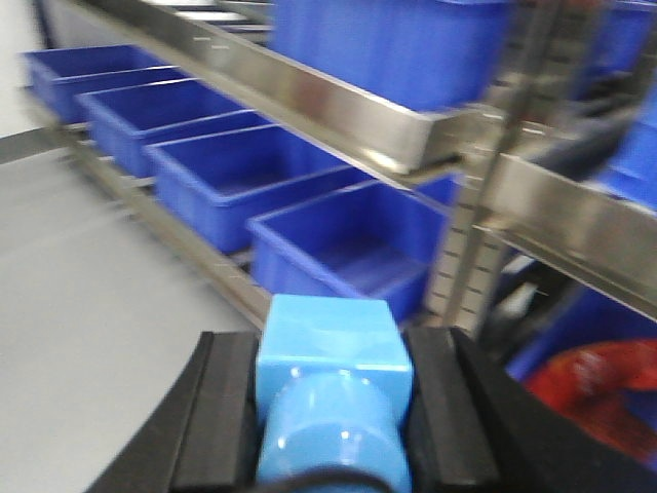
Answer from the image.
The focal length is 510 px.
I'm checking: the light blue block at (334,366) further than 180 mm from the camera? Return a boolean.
False

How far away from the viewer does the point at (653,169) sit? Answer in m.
About 0.524 m

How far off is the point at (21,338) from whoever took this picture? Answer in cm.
About 144.6 cm

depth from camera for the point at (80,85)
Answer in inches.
About 72.0 in

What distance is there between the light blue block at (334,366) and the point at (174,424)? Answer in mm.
About 31 mm

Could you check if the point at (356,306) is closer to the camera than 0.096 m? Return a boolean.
False

